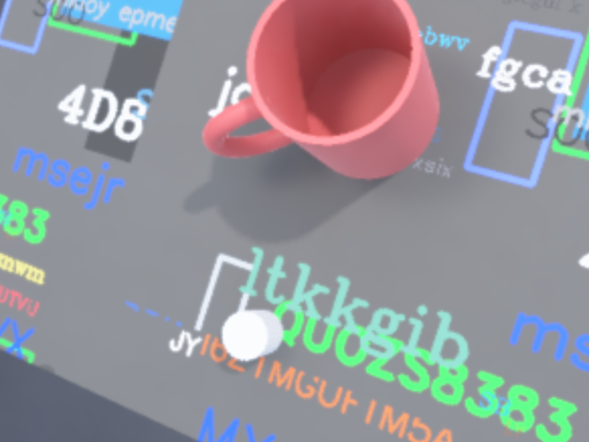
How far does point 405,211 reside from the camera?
323 mm

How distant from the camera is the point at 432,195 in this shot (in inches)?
12.62

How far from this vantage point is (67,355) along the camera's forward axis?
0.371 metres

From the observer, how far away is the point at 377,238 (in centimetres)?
32.6

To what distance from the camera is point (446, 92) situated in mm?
323

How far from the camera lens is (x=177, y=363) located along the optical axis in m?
0.351

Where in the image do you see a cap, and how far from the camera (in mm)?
(251,333), 314 mm

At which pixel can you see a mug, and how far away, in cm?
(337, 80), 33.6 cm
